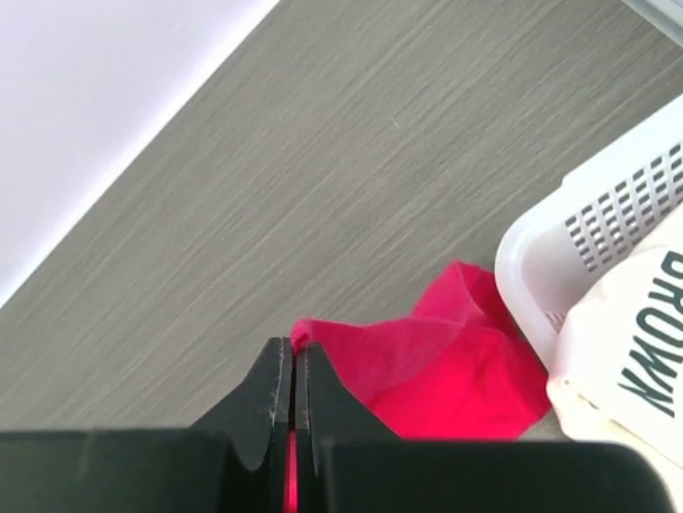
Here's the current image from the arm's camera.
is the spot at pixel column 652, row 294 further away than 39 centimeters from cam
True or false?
false

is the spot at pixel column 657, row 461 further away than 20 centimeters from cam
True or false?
true

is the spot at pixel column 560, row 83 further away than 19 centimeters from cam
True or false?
true

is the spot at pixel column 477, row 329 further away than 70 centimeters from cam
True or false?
false

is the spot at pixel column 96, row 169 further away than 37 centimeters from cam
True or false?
true

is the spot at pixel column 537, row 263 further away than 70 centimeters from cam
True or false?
false

